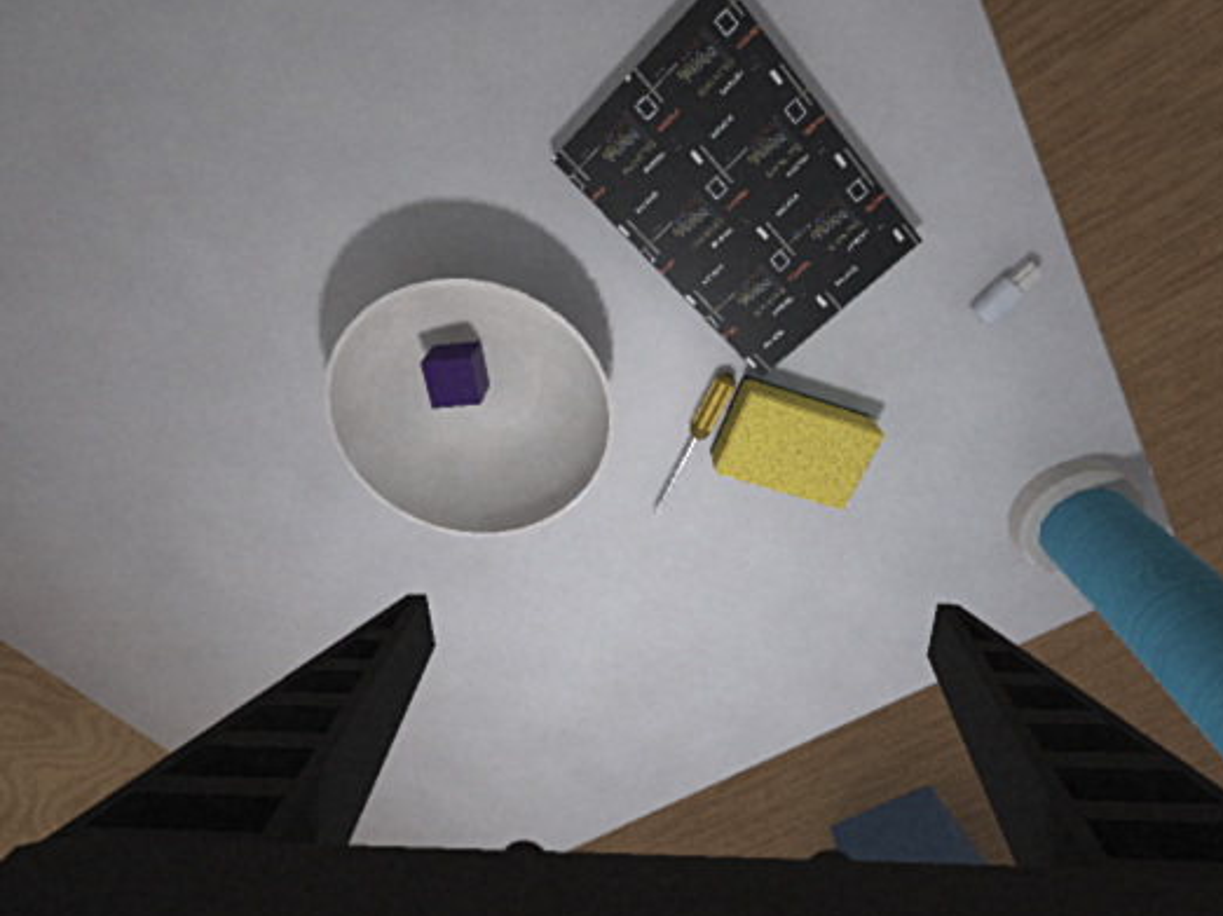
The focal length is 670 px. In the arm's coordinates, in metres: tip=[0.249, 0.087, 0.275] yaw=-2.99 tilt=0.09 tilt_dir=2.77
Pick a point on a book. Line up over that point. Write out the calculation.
Book: pixel (736, 183)
Where the gripper would land: (643, 271)
Offset right in the picture ≈ 0.052 m
Offset up in the picture ≈ 0.051 m
Picture right, in the arm's axes = (cos(yaw), sin(yaw)) = (cos(-2.99), sin(-2.99)) = (-0.989, -0.151)
Picture up, in the arm's axes = (-sin(yaw), cos(yaw)) = (0.151, -0.989)
Move = offset right × picture right + offset up × picture up = 0.052 × (-0.989, -0.151) + 0.051 × (0.151, -0.989) = (-0.044, -0.058) m
New position = tip + move = (0.249, 0.087) + (-0.044, -0.058) = (0.205, 0.029) m
Length of the move = √((-0.044)² + (-0.058)²) = 0.073 m
Lined up to begin with (within 0.02 m)? 0.073 ≥ 0.02, so no
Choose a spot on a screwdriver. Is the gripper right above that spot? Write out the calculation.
Screwdriver: pixel (704, 422)
Where the gripper would land: (643, 271)
Offset right in the picture ≈ 0.038 m
Offset up in the picture ≈ -0.097 m
Picture right, in the arm's axes = (cos(yaw), sin(yaw)) = (cos(-2.99), sin(-2.99)) = (-0.989, -0.151)
Picture up, in the arm's axes = (-sin(yaw), cos(yaw)) = (0.151, -0.989)
Move = offset right × picture right + offset up × picture up = 0.038 × (-0.989, -0.151) + (-0.097) × (0.151, -0.989) = (-0.052, 0.090) m
New position = tip + move = (0.249, 0.087) + (-0.052, 0.090) = (0.197, 0.177) m
Length of the move = √((-0.052)² + 0.090²) = 0.104 m
Lined up (within 0.02 m)? 0.104 ≥ 0.02, so no
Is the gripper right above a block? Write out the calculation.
Block: pixel (455, 376)
Where the gripper would land: (643, 271)
Offset right in the picture ≈ -0.112 m
Offset up in the picture ≈ -0.051 m
Picture right, in the arm's axes = (cos(yaw), sin(yaw)) = (cos(-2.99), sin(-2.99)) = (-0.989, -0.151)
Picture up, in the arm's axes = (-sin(yaw), cos(yaw)) = (0.151, -0.989)
Move = offset right × picture right + offset up × picture up = -0.112 × (-0.989, -0.151) + (-0.051) × (0.151, -0.989) = (0.103, 0.067) m
New position = tip + move = (0.249, 0.087) + (0.103, 0.067) = (0.352, 0.154) m
Length of the move = √(0.103² + 0.067²) = 0.123 m
Lined up (within 0.02 m)? 0.123 ≥ 0.02, so no
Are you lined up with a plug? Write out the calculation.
Plug: pixel (1006, 294)
Where the gripper would land: (643, 271)
Offset right in the picture ≈ 0.220 m
Offset up in the picture ≈ -0.015 m
Picture right, in the arm's axes = (cos(yaw), sin(yaw)) = (cos(-2.99), sin(-2.99)) = (-0.989, -0.151)
Picture up, in the arm's axes = (-sin(yaw), cos(yaw)) = (0.151, -0.989)
Move = offset right × picture right + offset up × picture up = 0.220 × (-0.989, -0.151) + (-0.015) × (0.151, -0.989) = (-0.220, -0.018) m
New position = tip + move = (0.249, 0.087) + (-0.220, -0.018) = (0.029, 0.069) m
Length of the move = √((-0.220)² + (-0.018)²) = 0.221 m
Lined up (within 0.02 m)? 0.221 ≥ 0.02, so no
